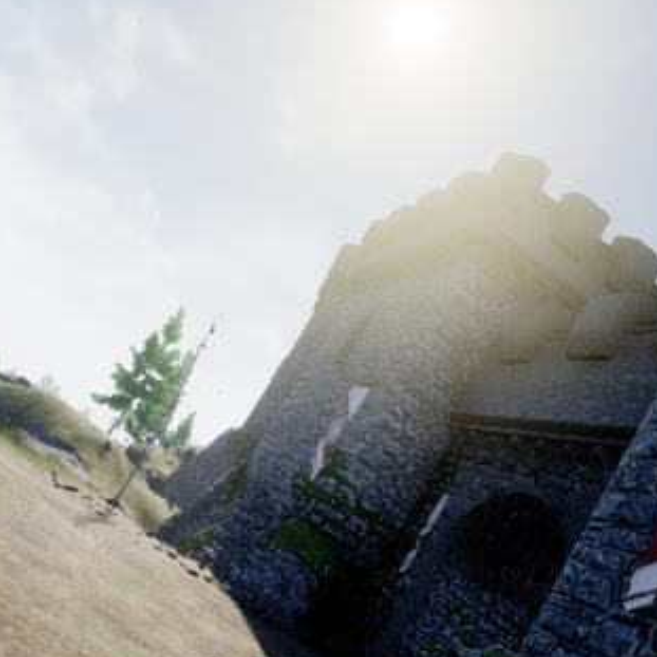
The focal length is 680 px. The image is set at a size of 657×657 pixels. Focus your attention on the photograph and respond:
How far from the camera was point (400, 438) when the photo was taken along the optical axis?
74.0 ft

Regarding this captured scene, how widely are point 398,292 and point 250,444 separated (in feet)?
84.9

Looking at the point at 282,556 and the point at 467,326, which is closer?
the point at 282,556

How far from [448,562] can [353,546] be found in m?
3.09

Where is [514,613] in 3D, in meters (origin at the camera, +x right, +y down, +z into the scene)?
(5.21, 8.36, 20.71)

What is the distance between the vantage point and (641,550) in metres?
11.3

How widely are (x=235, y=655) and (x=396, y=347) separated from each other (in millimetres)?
14001

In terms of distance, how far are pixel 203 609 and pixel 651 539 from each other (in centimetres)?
856

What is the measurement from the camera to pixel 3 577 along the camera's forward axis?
7699 mm

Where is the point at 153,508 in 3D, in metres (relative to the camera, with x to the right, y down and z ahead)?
(-8.54, 8.70, 31.35)

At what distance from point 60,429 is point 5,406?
10.1ft

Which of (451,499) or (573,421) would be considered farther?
(451,499)

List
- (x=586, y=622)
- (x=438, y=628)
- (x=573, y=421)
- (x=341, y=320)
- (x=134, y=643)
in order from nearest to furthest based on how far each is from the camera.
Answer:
1. (x=134, y=643)
2. (x=586, y=622)
3. (x=573, y=421)
4. (x=438, y=628)
5. (x=341, y=320)

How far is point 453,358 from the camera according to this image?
925 inches

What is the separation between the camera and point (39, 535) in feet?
36.3

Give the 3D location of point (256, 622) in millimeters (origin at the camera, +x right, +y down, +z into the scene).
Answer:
(-1920, 7548, 17033)

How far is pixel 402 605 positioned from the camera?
63.4 ft

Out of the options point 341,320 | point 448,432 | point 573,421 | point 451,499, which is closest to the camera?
point 573,421

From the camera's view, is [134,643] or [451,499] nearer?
[134,643]

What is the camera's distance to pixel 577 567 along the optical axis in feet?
39.4

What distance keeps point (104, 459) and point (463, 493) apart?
16292 mm

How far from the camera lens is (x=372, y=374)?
24.6m

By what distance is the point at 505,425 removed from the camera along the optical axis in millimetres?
20587
